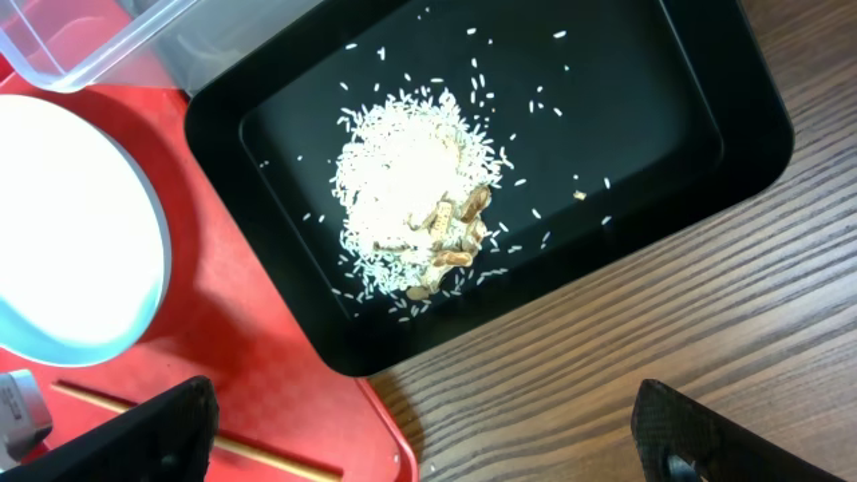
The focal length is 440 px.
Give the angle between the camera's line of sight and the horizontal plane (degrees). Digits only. 75
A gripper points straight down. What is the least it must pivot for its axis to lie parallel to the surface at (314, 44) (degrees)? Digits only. 12
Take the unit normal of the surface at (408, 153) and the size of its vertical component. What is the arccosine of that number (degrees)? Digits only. 7
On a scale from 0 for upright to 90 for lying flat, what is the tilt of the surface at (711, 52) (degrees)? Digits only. 14
